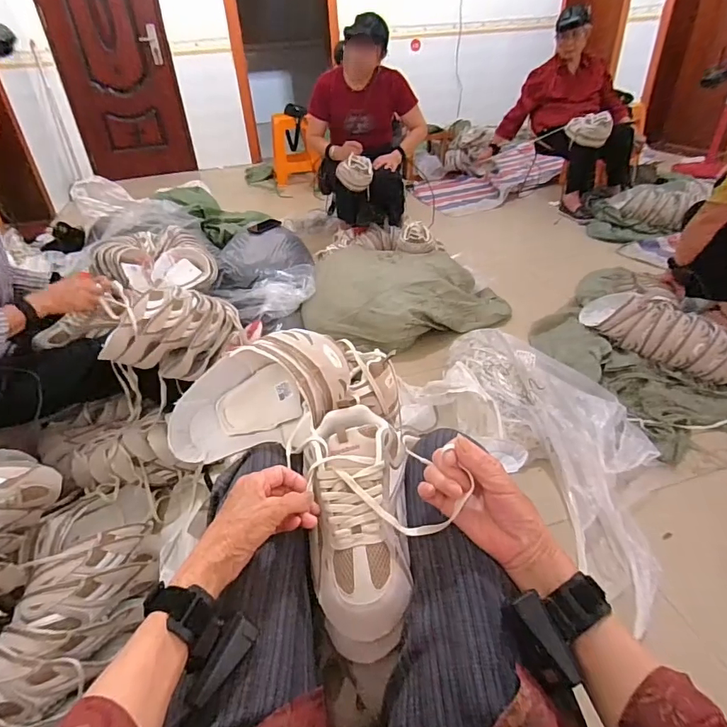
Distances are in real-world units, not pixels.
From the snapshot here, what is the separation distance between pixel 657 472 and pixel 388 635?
0.914 meters

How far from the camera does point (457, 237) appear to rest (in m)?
2.496

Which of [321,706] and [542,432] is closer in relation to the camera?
[321,706]

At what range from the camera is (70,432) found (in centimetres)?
107.1

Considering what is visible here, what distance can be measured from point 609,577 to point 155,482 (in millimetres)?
944

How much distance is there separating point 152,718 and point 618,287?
1.673 meters

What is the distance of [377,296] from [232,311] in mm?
512

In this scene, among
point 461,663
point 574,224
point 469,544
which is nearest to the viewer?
point 461,663

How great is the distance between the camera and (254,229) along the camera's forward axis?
1.851m

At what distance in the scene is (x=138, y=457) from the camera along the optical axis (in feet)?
3.254

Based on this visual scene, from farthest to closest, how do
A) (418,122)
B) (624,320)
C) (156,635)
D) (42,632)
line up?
(418,122) > (624,320) > (42,632) > (156,635)

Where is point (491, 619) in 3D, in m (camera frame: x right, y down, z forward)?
(0.112, 0.224, 0.416)

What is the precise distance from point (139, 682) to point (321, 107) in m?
2.088

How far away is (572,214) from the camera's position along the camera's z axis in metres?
2.269

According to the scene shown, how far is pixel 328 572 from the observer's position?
0.478 metres

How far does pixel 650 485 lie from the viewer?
1.080 metres

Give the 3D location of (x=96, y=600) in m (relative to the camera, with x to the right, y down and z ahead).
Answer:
(-0.451, 0.399, 0.778)

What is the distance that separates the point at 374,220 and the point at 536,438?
4.228 feet

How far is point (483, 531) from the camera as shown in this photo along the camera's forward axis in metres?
0.456

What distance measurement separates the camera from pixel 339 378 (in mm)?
622

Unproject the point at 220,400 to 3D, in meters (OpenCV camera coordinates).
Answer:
(-0.210, 0.053, 0.667)

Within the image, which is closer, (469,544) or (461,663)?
(461,663)

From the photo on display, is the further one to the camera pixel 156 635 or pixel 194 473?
pixel 194 473
